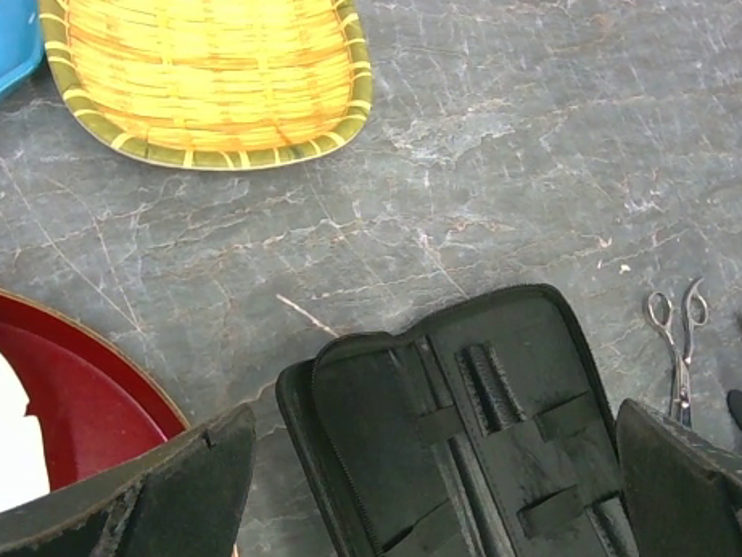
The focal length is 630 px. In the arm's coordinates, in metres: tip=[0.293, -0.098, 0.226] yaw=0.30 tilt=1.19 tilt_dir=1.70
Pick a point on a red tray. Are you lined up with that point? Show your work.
Red tray: pixel (102, 414)
Where the gripper would land if it went straight down: (307, 467)
Error right in the picture ≈ -0.092 m
Error up in the picture ≈ 0.026 m
Picture right, in the arm's axes = (cos(yaw), sin(yaw)) = (cos(0.30), sin(0.30)) = (0.955, 0.296)
Picture up, in the arm's axes = (-sin(yaw), cos(yaw)) = (-0.296, 0.955)
Move = error right · picture right + error up · picture up = -0.092 · (0.955, 0.296) + 0.026 · (-0.296, 0.955) = (-0.096, -0.002) m
Target = tip + move = (0.293, -0.098) + (-0.096, -0.002) = (0.197, -0.100) m
Length of the move = √((-0.096)² + (-0.002)²) = 0.096 m
Lined up (within 0.02 m)? 0.096 ≥ 0.02, so no
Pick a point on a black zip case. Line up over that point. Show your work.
Black zip case: pixel (456, 438)
Where the gripper would land if it went straight down: (307, 467)
Error right in the picture ≈ 0.096 m
Error up in the picture ≈ 0.023 m
Picture right, in the arm's axes = (cos(yaw), sin(yaw)) = (cos(0.30), sin(0.30)) = (0.955, 0.296)
Picture up, in the arm's axes = (-sin(yaw), cos(yaw)) = (-0.296, 0.955)
Move = error right · picture right + error up · picture up = 0.096 · (0.955, 0.296) + 0.023 · (-0.296, 0.955) = (0.085, 0.050) m
Target = tip + move = (0.293, -0.098) + (0.085, 0.050) = (0.378, -0.048) m
Length of the move = √(0.085² + 0.050²) = 0.099 m
Lined up to begin with (within 0.02 m)? 0.099 ≥ 0.02, so no
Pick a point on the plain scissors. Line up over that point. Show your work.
Plain scissors: pixel (696, 309)
Where the gripper would land if it went straight down: (307, 467)
Error right in the picture ≈ 0.306 m
Error up in the picture ≈ 0.131 m
Picture right, in the arm's axes = (cos(yaw), sin(yaw)) = (cos(0.30), sin(0.30)) = (0.955, 0.296)
Picture up, in the arm's axes = (-sin(yaw), cos(yaw)) = (-0.296, 0.955)
Move = error right · picture right + error up · picture up = 0.306 · (0.955, 0.296) + 0.131 · (-0.296, 0.955) = (0.253, 0.216) m
Target = tip + move = (0.293, -0.098) + (0.253, 0.216) = (0.546, 0.118) m
Length of the move = √(0.253² + 0.216²) = 0.333 m
Lined up to begin with (within 0.02 m)? 0.333 ≥ 0.02, so no
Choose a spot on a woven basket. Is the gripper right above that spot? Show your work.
Woven basket: pixel (198, 60)
Where the gripper would land if it went straight down: (307, 467)
Error right in the picture ≈ -0.068 m
Error up in the picture ≈ 0.231 m
Picture right, in the arm's axes = (cos(yaw), sin(yaw)) = (cos(0.30), sin(0.30)) = (0.955, 0.296)
Picture up, in the arm's axes = (-sin(yaw), cos(yaw)) = (-0.296, 0.955)
Move = error right · picture right + error up · picture up = -0.068 · (0.955, 0.296) + 0.231 · (-0.296, 0.955) = (-0.133, 0.200) m
Target = tip + move = (0.293, -0.098) + (-0.133, 0.200) = (0.160, 0.102) m
Length of the move = √((-0.133)² + 0.200²) = 0.240 m
Lined up (within 0.02 m)? 0.240 ≥ 0.02, so no
